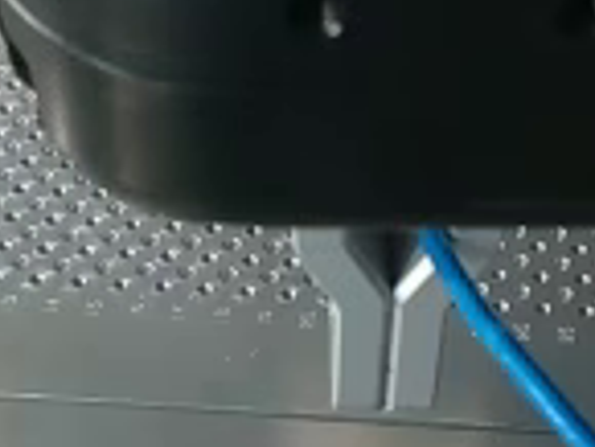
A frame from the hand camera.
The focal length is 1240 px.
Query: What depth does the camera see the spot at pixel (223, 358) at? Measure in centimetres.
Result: 55.7 cm
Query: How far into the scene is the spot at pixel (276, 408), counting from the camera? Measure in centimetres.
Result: 53.9 cm
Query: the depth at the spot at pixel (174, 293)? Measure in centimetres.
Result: 58.4 cm
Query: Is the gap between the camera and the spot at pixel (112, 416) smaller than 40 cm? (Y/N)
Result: N
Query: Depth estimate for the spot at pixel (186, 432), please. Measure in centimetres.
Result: 52.8 cm
